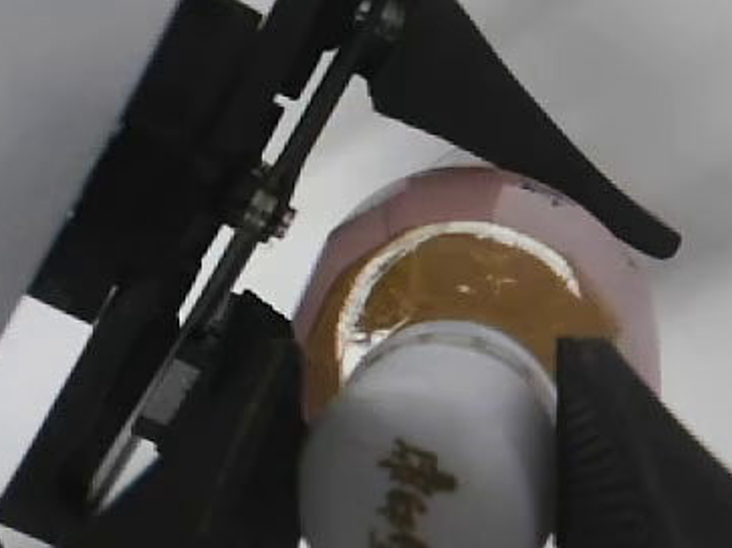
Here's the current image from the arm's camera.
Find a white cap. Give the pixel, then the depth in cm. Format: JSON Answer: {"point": [434, 472], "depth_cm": 10.5}
